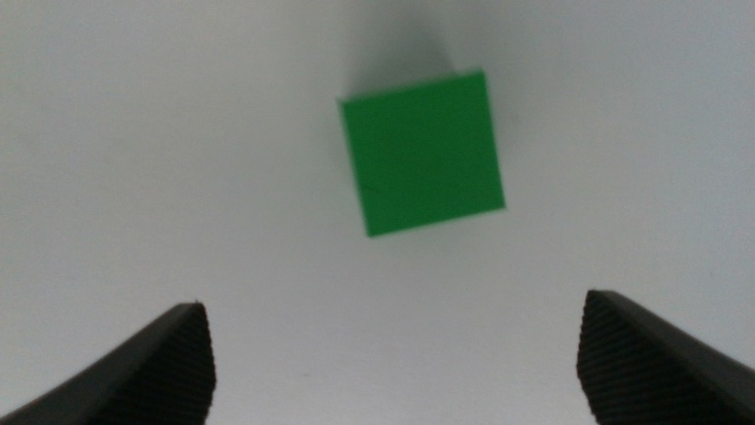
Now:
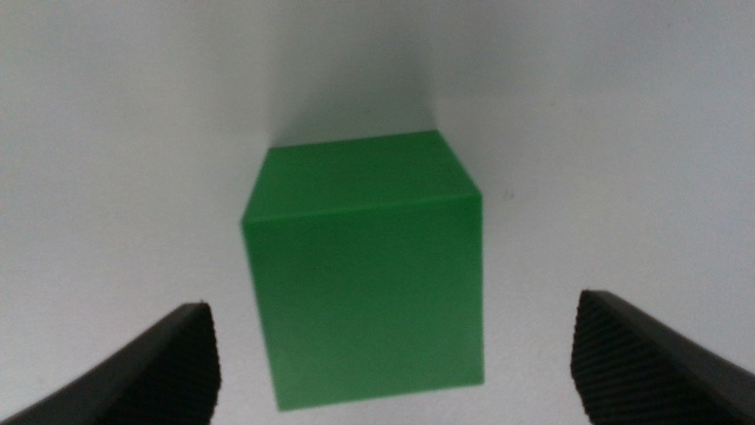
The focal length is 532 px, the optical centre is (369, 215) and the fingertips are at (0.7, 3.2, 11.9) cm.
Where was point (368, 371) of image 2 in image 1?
[426, 202]
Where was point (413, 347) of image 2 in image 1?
[454, 182]
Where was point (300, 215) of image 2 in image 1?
[374, 98]
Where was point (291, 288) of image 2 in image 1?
[373, 148]
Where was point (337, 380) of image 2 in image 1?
[406, 211]
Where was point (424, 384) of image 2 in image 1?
[465, 209]
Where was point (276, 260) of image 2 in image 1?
[363, 130]
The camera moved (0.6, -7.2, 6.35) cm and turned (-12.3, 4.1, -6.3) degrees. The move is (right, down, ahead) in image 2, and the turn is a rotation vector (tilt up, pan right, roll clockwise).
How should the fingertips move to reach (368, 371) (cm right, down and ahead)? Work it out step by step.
In image 1: (426, 202)
Lens distortion: small
With the camera's turn undone = (426, 202) rotated by (12.3, -4.1, 6.3) degrees = (396, 90)
Parallax in y = 90 − 371 = -281 px
Pixels from centre = 90 − 215 = -125 px
Depth = (focal length × move down − pixels from centre × move ahead) / parallax = (532 × (-7.2) − (-125) × 6.35) / (-281) = (-3830.4 − (-793.75)) / (-281) = -3036.65 / (-281) = 10.8 cm
Right of the camera = (x − centre x) × depth / focal length = (368 − 369) × 10.8 / 532 = 0.0 cm
Down from the camera = (y − centre y) × depth / focal length = (371 − 215) × 10.8 / 532 = 3.2 cm
From the fingertips = (right, down, depth) − fingertips = (0.0, 3.2, 10.8) − (0.7, 3.2, 11.9) = (-0.7, 0.0, -1.1) cm
If I closed now, would that point be between the fingertips? yes
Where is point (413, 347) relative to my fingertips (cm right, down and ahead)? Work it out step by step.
In image 1: (454, 182)
Lens distortion: small
With the camera's turn undone = (454, 182) rotated by (12.3, -4.1, 6.3) degrees = (427, 73)
Parallax in y = 73 − 347 = -274 px
Pixels from centre = 73 − 215 = -142 px
Depth = (focal length × move down − pixels from centre × move ahead) / parallax = (532 × (-7.2) − (-142) × 6.35) / (-274) = (-3830.4 − (-901.7)) / (-274) = -2928.7 / (-274) = 10.7 cm
Right of the camera = (x − centre x) × depth / focal length = (413 − 369) × 10.7 / 532 = 0.9 cm
Down from the camera = (y − centre y) × depth / focal length = (347 − 215) × 10.7 / 532 = 2.7 cm
From the fingertips = (right, down, depth) − fingertips = (0.9, 2.7, 10.7) − (0.7, 3.2, 11.9) = (0.2, -0.5, -1.2) cm
If I closed now, would that point be between the fingertips? yes
